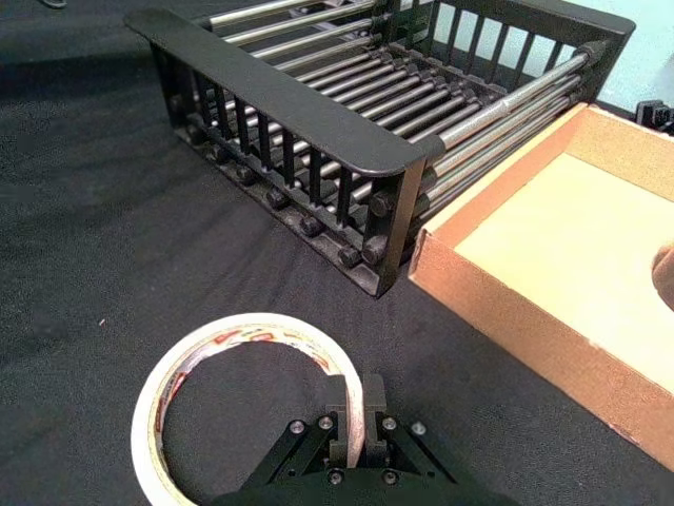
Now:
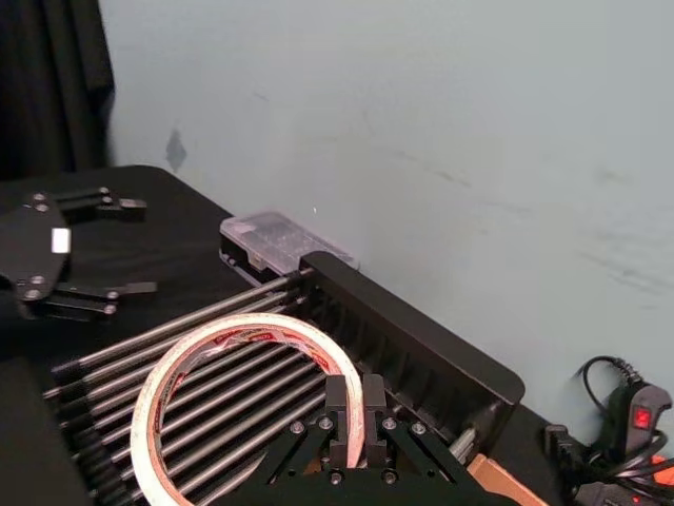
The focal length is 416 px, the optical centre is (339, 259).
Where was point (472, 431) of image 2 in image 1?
[583, 55]
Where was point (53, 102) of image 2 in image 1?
out of view
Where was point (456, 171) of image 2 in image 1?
out of view
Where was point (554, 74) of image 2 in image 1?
out of view
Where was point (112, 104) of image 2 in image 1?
out of view
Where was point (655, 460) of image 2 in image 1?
out of view
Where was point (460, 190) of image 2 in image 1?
out of view
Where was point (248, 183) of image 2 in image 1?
out of view
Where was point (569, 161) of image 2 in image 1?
out of view
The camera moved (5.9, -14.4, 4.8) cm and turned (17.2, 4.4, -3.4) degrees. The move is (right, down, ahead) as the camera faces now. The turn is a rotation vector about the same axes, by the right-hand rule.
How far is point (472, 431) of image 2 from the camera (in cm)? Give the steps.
Same point in image 1: (583, 55)
Lens distortion: small
With the camera's turn undone = (583, 55) rotated by (-17.2, -4.4, 3.4) degrees = (530, 210)
Parallax in y = 210 - 431 = -221 px
Pixels from centre = 210 - 259 = -49 px
Depth = (focal length * move down - pixels from centre * move ahead) / parallax = (416 * (-14.4) - (-49) * 4.8) / (-221) = (-5990.4 - (-235.2)) / (-221) = -5755.2 / (-221) = 26.0 cm
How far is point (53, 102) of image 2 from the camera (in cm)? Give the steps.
Same point in image 1: out of view, so can't triangulate
Estimated depth ≈ 79.9 cm
